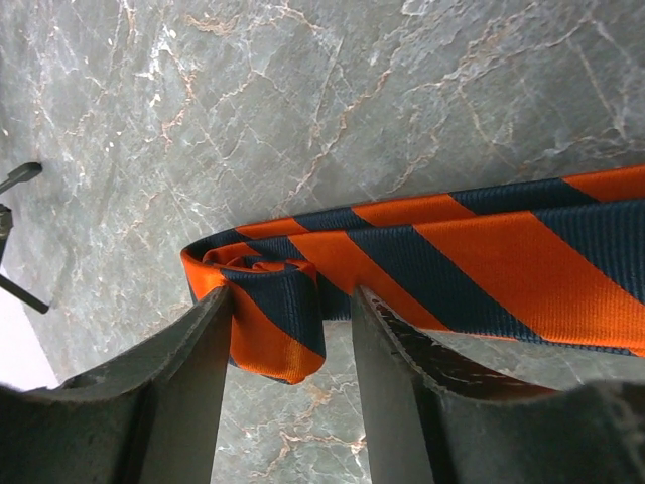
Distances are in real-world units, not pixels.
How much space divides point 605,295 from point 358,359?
65 millimetres

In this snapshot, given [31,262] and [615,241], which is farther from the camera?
[31,262]

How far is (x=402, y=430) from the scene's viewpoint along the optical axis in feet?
0.265

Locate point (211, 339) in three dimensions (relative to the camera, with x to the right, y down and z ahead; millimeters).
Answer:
(-28, 24, 108)

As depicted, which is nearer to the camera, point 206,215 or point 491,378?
point 491,378

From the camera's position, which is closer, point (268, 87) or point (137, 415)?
point (137, 415)

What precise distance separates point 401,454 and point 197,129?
15.2 centimetres

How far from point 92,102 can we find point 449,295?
21.8 centimetres

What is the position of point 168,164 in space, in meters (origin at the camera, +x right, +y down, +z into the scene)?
(-0.074, -0.037, 0.206)

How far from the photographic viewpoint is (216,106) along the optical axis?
171 millimetres

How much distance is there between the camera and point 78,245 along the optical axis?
319 millimetres

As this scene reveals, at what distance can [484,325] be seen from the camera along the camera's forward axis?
11.8 centimetres

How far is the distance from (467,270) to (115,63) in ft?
0.631

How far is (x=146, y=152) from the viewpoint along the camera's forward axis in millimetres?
215

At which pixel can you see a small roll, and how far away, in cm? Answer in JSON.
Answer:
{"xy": [271, 303], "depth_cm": 14.1}

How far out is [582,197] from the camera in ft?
0.326

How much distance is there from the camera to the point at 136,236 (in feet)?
0.825

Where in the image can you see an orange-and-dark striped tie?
[568,262]

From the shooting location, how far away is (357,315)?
0.439ft
